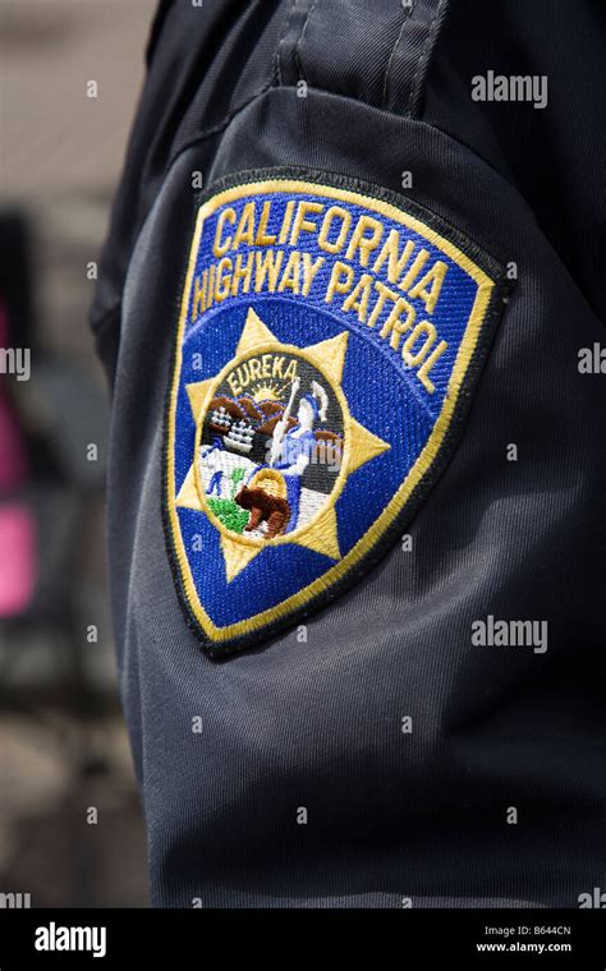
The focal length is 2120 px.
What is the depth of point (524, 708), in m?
0.519
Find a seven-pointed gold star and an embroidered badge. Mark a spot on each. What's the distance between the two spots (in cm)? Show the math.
Seven-pointed gold star: at (350, 451), depth ≈ 53.0 cm
Embroidered badge: at (310, 392), depth ≈ 53.5 cm
Difference across the image ≈ 1.8 cm
Depth difference = 53.5 - 53.0 = 0.5 cm
Distance = √(difference across the image² + depth difference²) = √(1.8² + 0.5²) = 1.9 cm
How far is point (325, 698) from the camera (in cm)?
52.0
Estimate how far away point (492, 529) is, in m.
0.519
